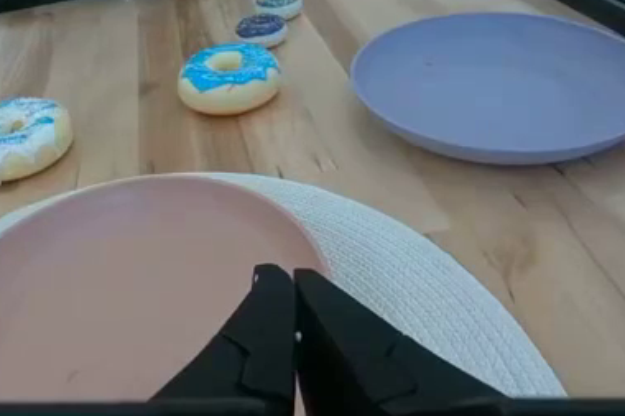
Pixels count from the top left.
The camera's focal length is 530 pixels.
1. With left and right reversed by mistake, which of the cream donut at (x=17, y=137) or the blue-iced donut at (x=229, y=76) would be picked as 'the one on the right'?
A: the cream donut B: the blue-iced donut
A
2. Which side edge of the image is the blue-iced donut at (x=229, y=76) not nearer to than the cream donut at (x=17, y=137), left or right?
A: right B: left
B
